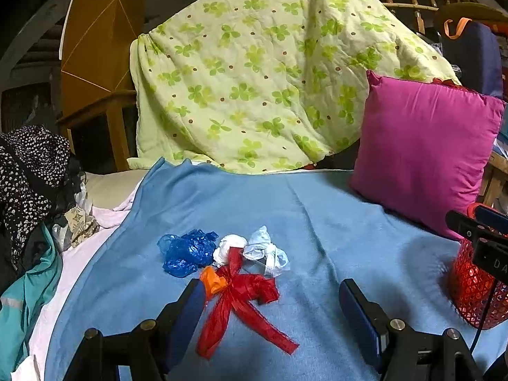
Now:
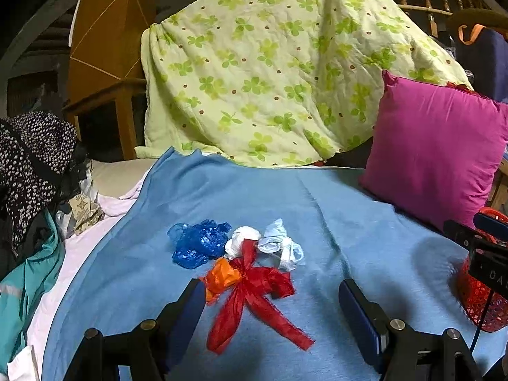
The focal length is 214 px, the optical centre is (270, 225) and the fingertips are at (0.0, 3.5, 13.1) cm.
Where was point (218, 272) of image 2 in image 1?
[205, 280]
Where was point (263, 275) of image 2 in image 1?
[248, 282]
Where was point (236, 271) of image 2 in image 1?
[222, 279]
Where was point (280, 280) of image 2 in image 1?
[265, 286]
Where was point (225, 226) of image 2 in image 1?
[211, 235]
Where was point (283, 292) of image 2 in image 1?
[267, 298]
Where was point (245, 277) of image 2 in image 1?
[230, 284]
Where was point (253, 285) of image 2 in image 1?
[239, 292]
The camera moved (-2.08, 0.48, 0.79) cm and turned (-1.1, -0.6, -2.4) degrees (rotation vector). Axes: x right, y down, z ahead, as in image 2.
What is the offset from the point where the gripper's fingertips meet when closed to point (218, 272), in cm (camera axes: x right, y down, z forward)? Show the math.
Match in image 1: (205, 280)
Lens distortion: too large to triangulate
Estimated depth ≈ 27.8 cm
Right of the camera ≈ -7.1 cm
Down from the camera ≈ 6.3 cm
Offset = (right, down, depth) − fingertips = (-7.1, 6.3, 27.8) − (0.0, 3.5, 13.1) = (-7.1, 2.8, 14.7) cm
Between the fingers? no
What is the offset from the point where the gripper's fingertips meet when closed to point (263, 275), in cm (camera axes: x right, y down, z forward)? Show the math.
Match in image 1: (248, 282)
Lens distortion: small
Without the rotation = (248, 282) rotated by (1.1, 0.6, 2.4) degrees = (248, 277)
Disparity in x = 248 − 263 = -15 px
Pixels from centre = 248 − 270 = -22 px
Depth = (focal length × move right − pixels from centre × move ahead) ÷ disparity = (214 × (-2.08) − (-22) × 0.79) ÷ (-15) = (-445.12 − (-17.38)) ÷ (-15) = -427.74 ÷ (-15) = 28.5 cm
Right of the camera ≈ -1.0 cm
Down from the camera ≈ 6.8 cm
Offset = (right, down, depth) − fingertips = (-1.0, 6.8, 28.5) − (0.0, 3.5, 13.1) = (-1.0, 3.3, 15.4) cm
Between the fingers? no
